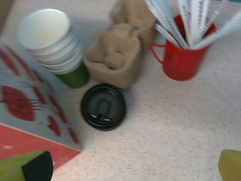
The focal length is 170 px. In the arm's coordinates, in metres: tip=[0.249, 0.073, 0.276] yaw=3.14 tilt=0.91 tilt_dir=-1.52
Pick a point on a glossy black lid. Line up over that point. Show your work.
Glossy black lid: pixel (103, 107)
Where the gripper would land: (143, 171)
Gap right in the image ≈ -0.076 m
Gap up in the image ≈ 0.121 m
Image right, in the arm's axes = (cos(yaw), sin(yaw)) = (cos(3.14), sin(3.14)) = (-1.000, 0.002)
Image up, in the arm's axes = (-sin(yaw), cos(yaw)) = (-0.002, -1.000)
Move = gap right · image right + gap up · image up = -0.076 · (-1.000, 0.002) + 0.121 · (-0.002, -1.000) = (0.076, -0.121) m
New position = tip + move = (0.249, 0.073) + (0.076, -0.121) = (0.325, -0.048) m
Length of the move = √(0.076² + (-0.121)²) = 0.143 m
Already lined up (within 0.02 m)? 0.143 ≥ 0.02, so no
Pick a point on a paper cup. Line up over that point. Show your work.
Paper cup: pixel (46, 32)
Where the gripper would land: (143, 171)
Gap right in the image ≈ -0.159 m
Gap up in the image ≈ 0.221 m
Image right, in the arm's axes = (cos(yaw), sin(yaw)) = (cos(3.14), sin(3.14)) = (-1.000, 0.002)
Image up, in the arm's axes = (-sin(yaw), cos(yaw)) = (-0.002, -1.000)
Move = gap right · image right + gap up · image up = -0.159 · (-1.000, 0.002) + 0.221 · (-0.002, -1.000) = (0.159, -0.221) m
New position = tip + move = (0.249, 0.073) + (0.159, -0.221) = (0.408, -0.148) m
Length of the move = √(0.159² + (-0.221)²) = 0.272 m
Already lined up (within 0.02 m)? 0.272 ≥ 0.02, so no
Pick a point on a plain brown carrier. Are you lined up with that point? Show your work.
Plain brown carrier: pixel (115, 54)
Where the gripper would land: (143, 171)
Gap right in the image ≈ -0.050 m
Gap up in the image ≈ 0.235 m
Image right, in the arm's axes = (cos(yaw), sin(yaw)) = (cos(3.14), sin(3.14)) = (-1.000, 0.002)
Image up, in the arm's axes = (-sin(yaw), cos(yaw)) = (-0.002, -1.000)
Move = gap right · image right + gap up · image up = -0.050 · (-1.000, 0.002) + 0.235 · (-0.002, -1.000) = (0.050, -0.235) m
New position = tip + move = (0.249, 0.073) + (0.050, -0.235) = (0.299, -0.162) m
Length of the move = √(0.050² + (-0.235)²) = 0.240 m
Lined up (within 0.02 m)? 0.240 ≥ 0.02, so no
